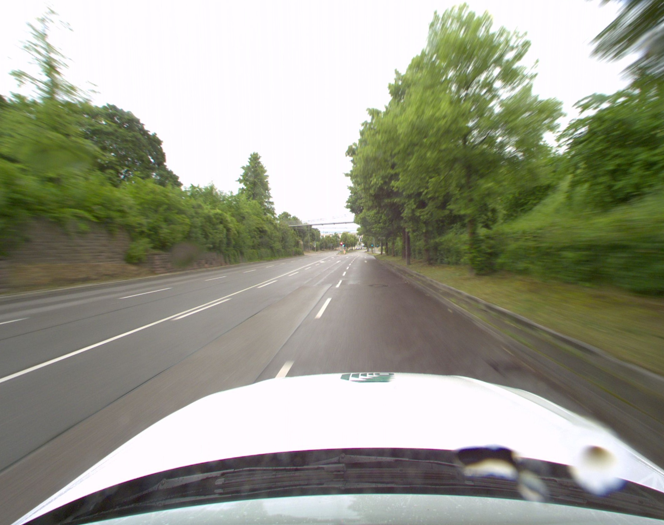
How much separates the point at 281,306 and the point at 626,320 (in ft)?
23.9

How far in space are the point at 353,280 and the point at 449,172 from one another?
6.67 meters

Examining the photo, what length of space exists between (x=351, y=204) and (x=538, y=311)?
79.0ft

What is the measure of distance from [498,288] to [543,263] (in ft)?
4.22

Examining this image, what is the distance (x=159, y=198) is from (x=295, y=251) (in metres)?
47.1

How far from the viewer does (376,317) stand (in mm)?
7216

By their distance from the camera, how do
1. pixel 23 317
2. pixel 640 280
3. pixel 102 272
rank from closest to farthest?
pixel 640 280
pixel 23 317
pixel 102 272

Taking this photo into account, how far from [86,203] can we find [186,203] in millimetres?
10824

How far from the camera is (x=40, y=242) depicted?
1473 cm

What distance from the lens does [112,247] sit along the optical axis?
18194 millimetres

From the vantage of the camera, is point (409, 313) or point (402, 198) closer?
point (409, 313)

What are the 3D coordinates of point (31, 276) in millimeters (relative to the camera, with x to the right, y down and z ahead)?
(-11134, 467, 13519)

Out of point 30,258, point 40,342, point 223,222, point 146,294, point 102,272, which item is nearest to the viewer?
point 40,342

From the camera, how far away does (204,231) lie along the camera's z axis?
2783cm

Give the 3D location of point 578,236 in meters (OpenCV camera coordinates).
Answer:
(5.06, -0.52, 6.24)

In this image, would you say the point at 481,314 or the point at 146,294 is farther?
the point at 146,294

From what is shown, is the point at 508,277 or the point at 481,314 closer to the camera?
the point at 481,314

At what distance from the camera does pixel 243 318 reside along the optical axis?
7716 millimetres

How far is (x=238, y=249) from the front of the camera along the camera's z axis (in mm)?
34435

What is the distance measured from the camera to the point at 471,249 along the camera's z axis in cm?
1086

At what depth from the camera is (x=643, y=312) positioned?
4288 mm

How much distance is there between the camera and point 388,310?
8.00 metres

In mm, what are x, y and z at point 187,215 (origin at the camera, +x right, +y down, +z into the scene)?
(-10426, -3416, 25012)
